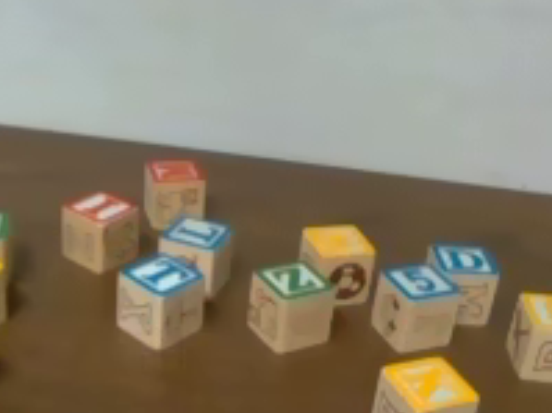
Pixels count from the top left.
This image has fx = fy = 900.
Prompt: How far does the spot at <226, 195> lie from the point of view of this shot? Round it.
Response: 22 inches

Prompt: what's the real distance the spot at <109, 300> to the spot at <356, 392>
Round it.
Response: 5 inches

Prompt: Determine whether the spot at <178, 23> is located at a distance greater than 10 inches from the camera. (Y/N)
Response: Y

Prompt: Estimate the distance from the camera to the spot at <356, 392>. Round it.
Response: 16 inches

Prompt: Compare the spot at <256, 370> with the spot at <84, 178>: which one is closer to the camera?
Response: The spot at <256, 370>

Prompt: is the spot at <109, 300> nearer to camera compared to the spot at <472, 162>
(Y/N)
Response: Y

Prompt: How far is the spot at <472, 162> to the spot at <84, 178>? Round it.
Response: 10 inches

